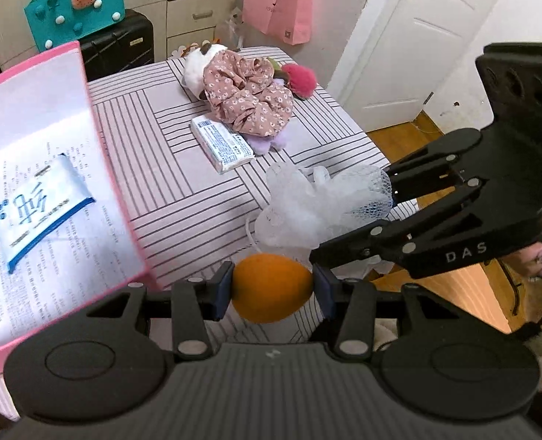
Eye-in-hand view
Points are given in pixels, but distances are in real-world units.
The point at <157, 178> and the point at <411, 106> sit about 1536 mm from each other.
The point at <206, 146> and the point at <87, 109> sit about 181 mm from each other.
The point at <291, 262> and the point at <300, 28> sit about 875 mm from each other.
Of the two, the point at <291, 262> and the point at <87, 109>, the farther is the point at <87, 109>.
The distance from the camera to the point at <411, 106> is 1336 mm.
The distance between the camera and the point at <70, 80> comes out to 226 mm.
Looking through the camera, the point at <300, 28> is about 730 mm away.
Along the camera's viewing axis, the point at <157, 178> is 268 mm out.
